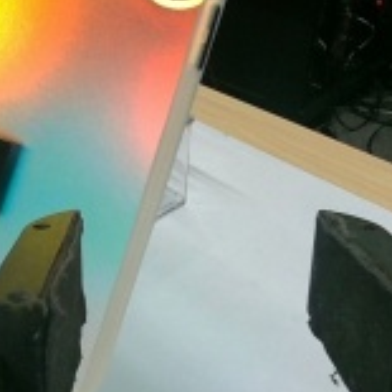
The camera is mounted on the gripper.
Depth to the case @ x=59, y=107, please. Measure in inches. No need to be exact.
6 in

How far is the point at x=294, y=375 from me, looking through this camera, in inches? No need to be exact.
12 in

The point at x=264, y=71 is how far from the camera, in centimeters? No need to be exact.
174 cm

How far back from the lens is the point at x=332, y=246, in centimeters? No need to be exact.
9 cm

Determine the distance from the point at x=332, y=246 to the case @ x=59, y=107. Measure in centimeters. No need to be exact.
9 cm

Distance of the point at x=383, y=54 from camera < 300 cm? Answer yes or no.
yes

